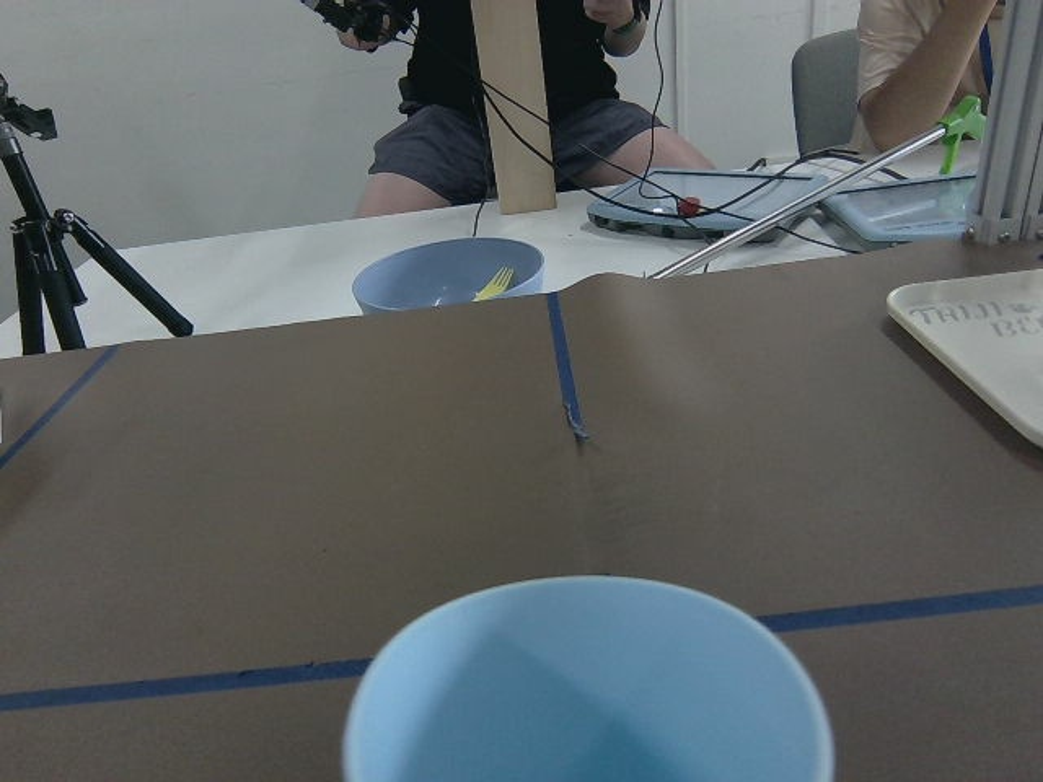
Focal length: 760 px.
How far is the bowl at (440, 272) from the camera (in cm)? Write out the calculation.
True size ≈ 19.4 cm
Opposite edges: (353, 285), (542, 259)
Apparent size = √((542 − 353)² + (285 − 259)²) = 191 px
Distance = focal length × true size ÷ apparent size = 760 × 19.4 ÷ 191 = 77.2 cm
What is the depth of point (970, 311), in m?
0.545
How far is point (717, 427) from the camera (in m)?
0.461
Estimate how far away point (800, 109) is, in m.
1.700
